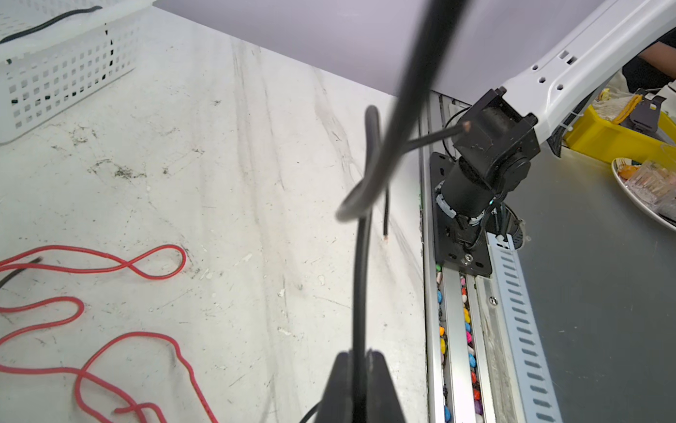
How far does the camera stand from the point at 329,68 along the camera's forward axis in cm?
65.8

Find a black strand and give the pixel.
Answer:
(360, 292)

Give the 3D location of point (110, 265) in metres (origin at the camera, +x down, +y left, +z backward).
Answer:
(0.040, 0.185, -0.287)

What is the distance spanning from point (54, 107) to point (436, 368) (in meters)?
0.45

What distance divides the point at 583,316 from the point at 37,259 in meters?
0.55

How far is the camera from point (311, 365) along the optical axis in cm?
27.8

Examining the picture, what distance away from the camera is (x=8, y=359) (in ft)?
0.78

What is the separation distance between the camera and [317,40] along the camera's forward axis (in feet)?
2.05

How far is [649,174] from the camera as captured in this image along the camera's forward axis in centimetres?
56.8

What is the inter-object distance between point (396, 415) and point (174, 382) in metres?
0.23

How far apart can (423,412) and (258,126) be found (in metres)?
0.36

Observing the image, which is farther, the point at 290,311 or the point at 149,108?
the point at 149,108

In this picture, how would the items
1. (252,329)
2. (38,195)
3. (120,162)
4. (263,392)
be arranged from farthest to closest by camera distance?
(120,162) → (38,195) → (252,329) → (263,392)

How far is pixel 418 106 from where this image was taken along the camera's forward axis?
0.08m

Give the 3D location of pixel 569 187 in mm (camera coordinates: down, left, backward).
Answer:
(-41, -425, -566)

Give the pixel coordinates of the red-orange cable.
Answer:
(76,302)

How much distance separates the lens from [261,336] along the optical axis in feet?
0.93

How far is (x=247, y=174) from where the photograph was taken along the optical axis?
1.267 ft

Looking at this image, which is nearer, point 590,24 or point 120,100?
point 590,24
